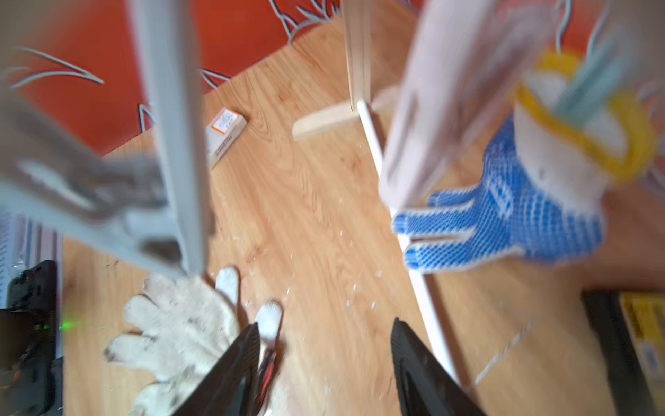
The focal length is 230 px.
Figure out the three-component gripper-frame offset to the glove at (497,218).
a) 12.5cm to the left / 0.2cm up / 8.6cm forward
b) 12.5cm to the right / 0.2cm up / 8.6cm forward
b

